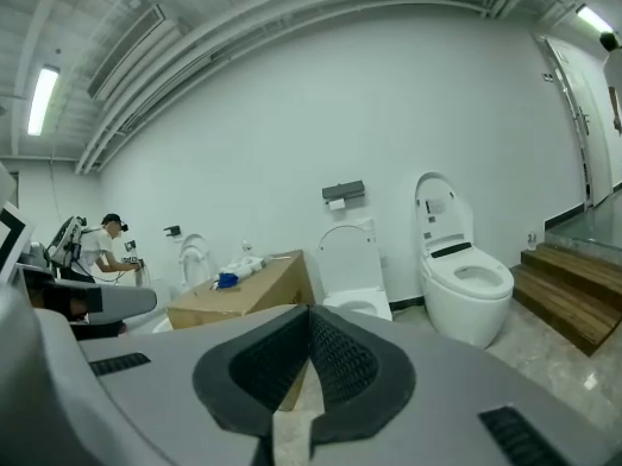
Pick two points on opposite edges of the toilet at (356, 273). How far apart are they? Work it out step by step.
True size ≈ 35.6 cm
Endpoints: (321, 281), (381, 268)
Size in the image = √((381 - 321)² + (281 - 268)²) = 61 px
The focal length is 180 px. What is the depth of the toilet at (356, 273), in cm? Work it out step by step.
Depth = focal length × true size / size in the image = 180 × 35.6 / 61 = 105.0 cm
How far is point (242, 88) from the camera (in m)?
1.326
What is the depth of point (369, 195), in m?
1.237
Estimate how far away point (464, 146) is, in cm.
104.2
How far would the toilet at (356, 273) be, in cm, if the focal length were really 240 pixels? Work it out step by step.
Depth = focal length × true size / size in the image = 240 × 35.6 / 61 = 140.1 cm
